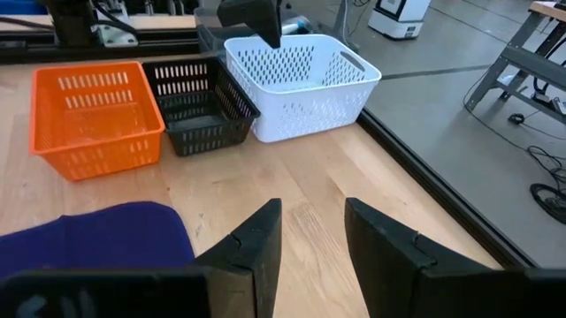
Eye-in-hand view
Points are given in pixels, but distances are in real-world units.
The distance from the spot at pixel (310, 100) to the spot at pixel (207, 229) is 8 inches.
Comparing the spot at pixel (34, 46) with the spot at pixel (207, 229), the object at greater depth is the spot at pixel (34, 46).
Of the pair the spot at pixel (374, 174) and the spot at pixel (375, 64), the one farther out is the spot at pixel (375, 64).
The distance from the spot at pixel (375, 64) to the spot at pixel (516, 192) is 63 inches.
